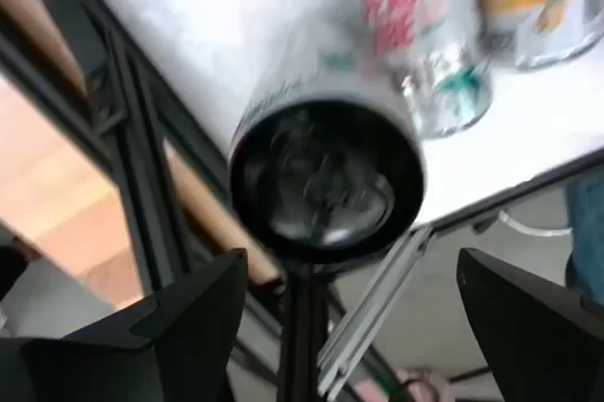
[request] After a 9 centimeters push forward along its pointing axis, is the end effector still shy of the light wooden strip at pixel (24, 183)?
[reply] Yes.
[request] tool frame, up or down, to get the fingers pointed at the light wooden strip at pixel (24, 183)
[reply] Down.
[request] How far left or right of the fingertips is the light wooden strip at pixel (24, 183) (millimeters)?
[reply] 237 millimeters to the left.
